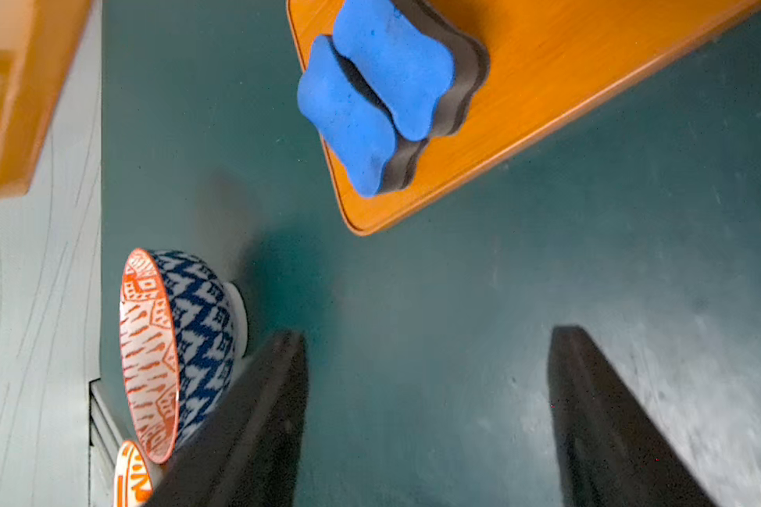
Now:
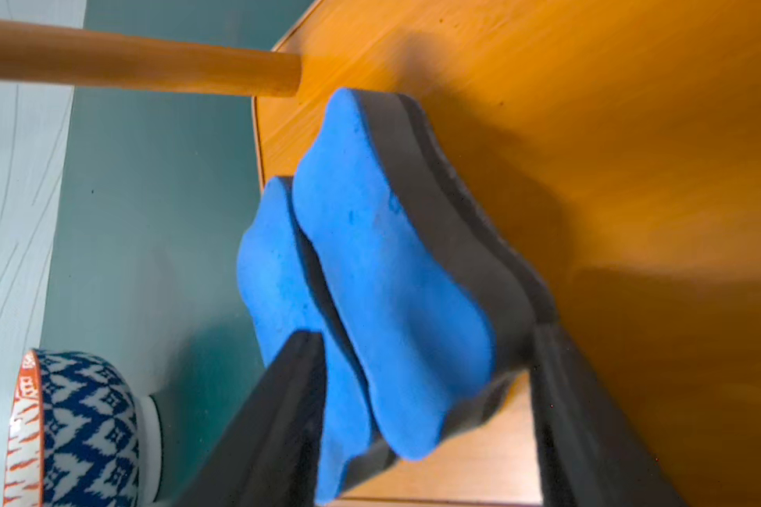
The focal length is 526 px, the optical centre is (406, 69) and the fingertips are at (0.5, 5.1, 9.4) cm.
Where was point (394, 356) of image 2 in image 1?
[405, 92]
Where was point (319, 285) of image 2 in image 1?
[358, 79]
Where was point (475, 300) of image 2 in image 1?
[444, 43]
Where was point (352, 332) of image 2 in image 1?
[381, 93]
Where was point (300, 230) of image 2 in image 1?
[341, 55]
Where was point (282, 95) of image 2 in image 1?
out of view
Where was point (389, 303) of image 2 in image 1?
[400, 67]
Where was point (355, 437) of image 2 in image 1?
[387, 150]
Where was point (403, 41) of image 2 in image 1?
out of view
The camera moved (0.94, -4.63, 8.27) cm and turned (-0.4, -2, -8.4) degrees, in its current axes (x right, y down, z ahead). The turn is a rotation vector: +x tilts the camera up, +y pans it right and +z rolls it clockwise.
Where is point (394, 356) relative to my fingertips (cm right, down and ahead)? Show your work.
In image 1: (405, 92)
Lens distortion: small
Without the rotation = (405, 92) rotated by (0.4, 2, 8.4) degrees = (420, 89)
Disparity in y = 89 - 356 = -267 px
Pixels from centre = 89 - 69 = 20 px
Depth = (focal length * move down - pixels from centre * move ahead) / disparity = (526 * (-4.63) - 20 * 8.27) / (-267) = (-2435.38 - 165.4) / (-267) = -2600.78 / (-267) = 9.7 cm
Right of the camera: about -0.2 cm
Down from the camera: about 5.0 cm
Offset = (right, down, depth) - fingertips = (-0.2, 5.0, 9.7) - (0.5, 5.1, 9.4) = (-0.7, -0.1, 0.3) cm
Would the fingertips close on that exact spot? yes
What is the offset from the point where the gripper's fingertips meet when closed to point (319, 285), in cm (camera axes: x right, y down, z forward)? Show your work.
In image 1: (358, 79)
Lens distortion: small
Without the rotation = (358, 79) rotated by (0.4, 2, 8.4) degrees = (376, 70)
Disparity in y = 70 - 285 = -215 px
Pixels from centre = 70 - 69 = 1 px
Depth = (focal length * move down - pixels from centre * move ahead) / disparity = (526 * (-4.63) - 1 * 8.27) / (-215) = (-2435.38 - 8.27) / (-215) = -2443.65 / (-215) = 11.4 cm
Right of the camera: about -1.9 cm
Down from the camera: about 4.4 cm
Offset = (right, down, depth) - fingertips = (-1.9, 4.4, 11.4) - (0.5, 5.1, 9.4) = (-2.4, -0.7, 2.0) cm
Would the fingertips close on that exact spot? no
